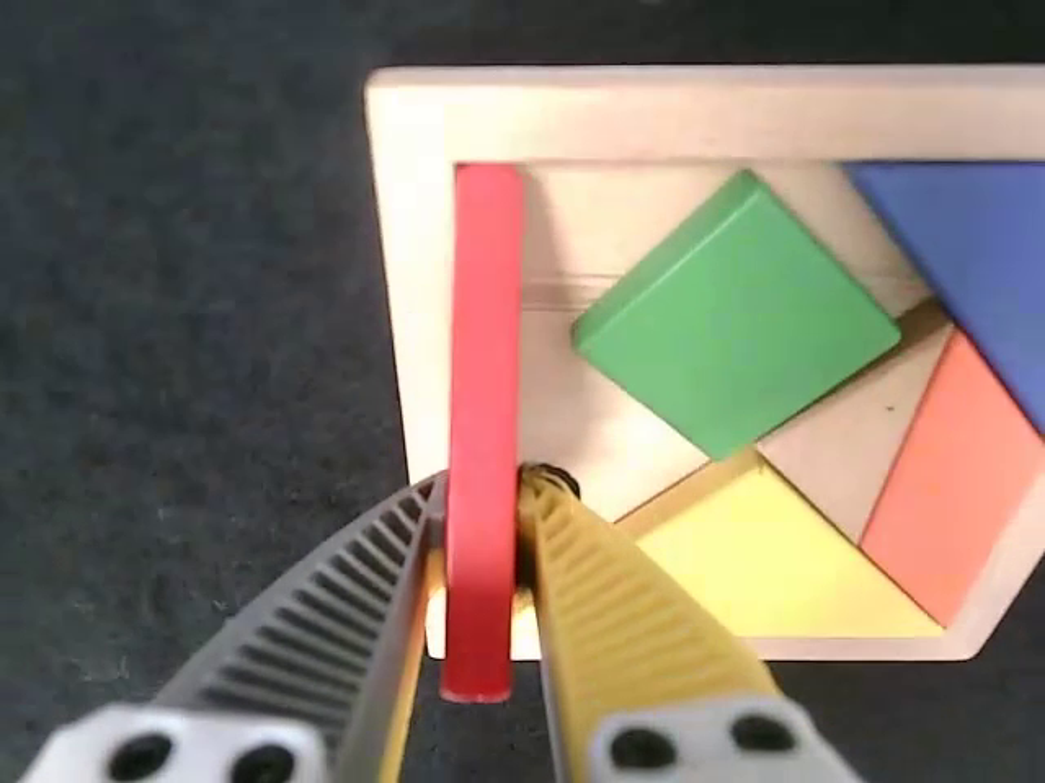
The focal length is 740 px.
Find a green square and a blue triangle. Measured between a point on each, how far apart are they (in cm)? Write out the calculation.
Green square: pixel (738, 322), depth ≈ 10.7 cm
Blue triangle: pixel (967, 221), depth ≈ 9.8 cm
Difference across the image ≈ 3.0 cm
Depth difference = 10.7 - 9.8 = 0.9 cm
Distance = sqrt(difference across the image^2 + depth difference^2) = sqrt(3.0^2 + 0.9^2) = 3.1 cm
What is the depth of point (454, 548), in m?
0.106
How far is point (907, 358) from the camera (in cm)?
11.2
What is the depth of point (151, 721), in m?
0.073
